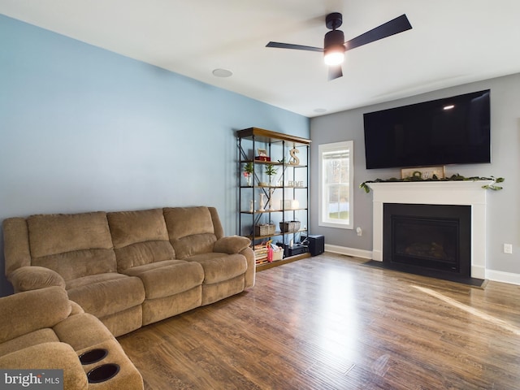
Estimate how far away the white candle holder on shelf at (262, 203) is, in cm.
470.3
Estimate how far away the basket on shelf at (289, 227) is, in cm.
502.7
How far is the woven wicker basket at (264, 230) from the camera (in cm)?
460.9
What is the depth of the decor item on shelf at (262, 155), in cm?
468.2
